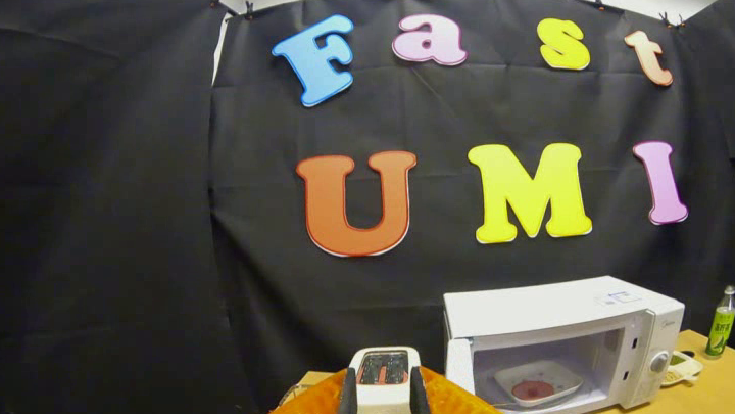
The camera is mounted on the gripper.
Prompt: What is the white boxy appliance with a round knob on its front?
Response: A microwave

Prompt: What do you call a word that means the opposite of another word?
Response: An antonym

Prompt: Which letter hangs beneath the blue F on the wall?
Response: The orange U hangs beneath the blue F.

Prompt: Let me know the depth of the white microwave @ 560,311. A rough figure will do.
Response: Close to 41 cm.

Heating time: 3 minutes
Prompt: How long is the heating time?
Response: 3 minutes

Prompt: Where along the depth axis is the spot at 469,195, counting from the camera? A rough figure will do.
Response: I'd estimate 76 cm.

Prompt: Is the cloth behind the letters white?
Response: No, the cloth is black.

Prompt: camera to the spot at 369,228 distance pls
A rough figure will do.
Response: Looks like 77 cm.

